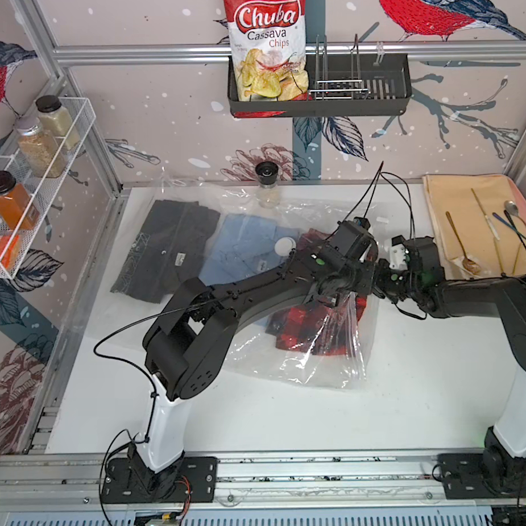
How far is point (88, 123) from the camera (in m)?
0.933
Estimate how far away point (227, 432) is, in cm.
82.0
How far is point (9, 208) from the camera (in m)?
0.689
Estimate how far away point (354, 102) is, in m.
0.935
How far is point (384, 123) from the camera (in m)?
1.169
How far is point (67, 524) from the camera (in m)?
0.708
